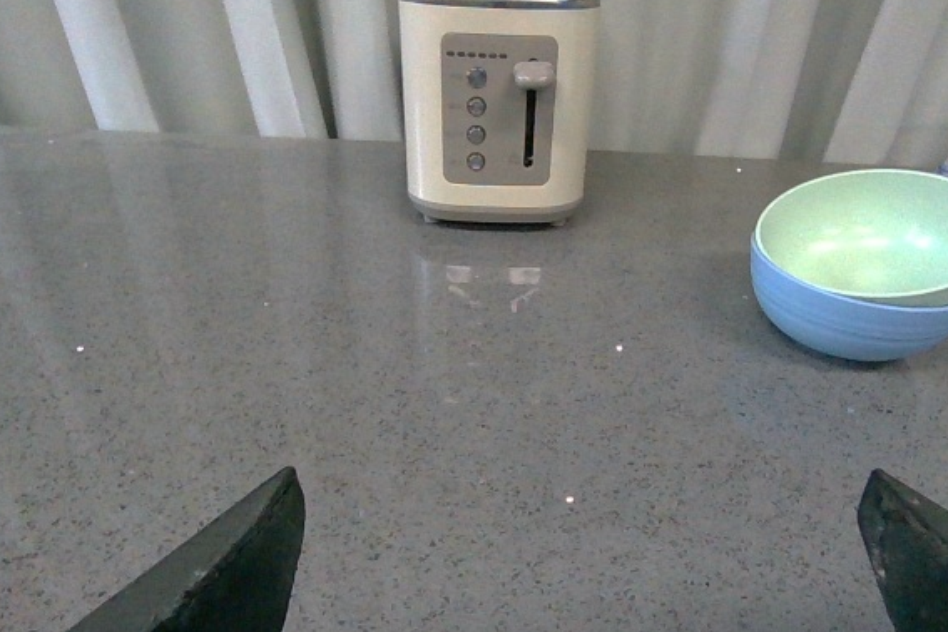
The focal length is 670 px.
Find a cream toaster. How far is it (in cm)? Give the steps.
Pixel: (497, 40)
Endpoints: (403, 91), (591, 99)
Span in pixels = √((591 - 403)² + (99 - 91)²) = 188 px
True span ≈ 14.4 cm
Distance from the camera = focal length · true span / span in pixels = 670 · 14.4 / 188 = 51.3 cm
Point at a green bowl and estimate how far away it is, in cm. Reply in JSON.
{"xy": [905, 238], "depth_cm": 43.7}
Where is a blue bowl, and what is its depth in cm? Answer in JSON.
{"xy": [835, 325], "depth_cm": 37.0}
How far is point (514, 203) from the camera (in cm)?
53.9
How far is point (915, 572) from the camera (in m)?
0.088
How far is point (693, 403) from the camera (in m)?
0.370
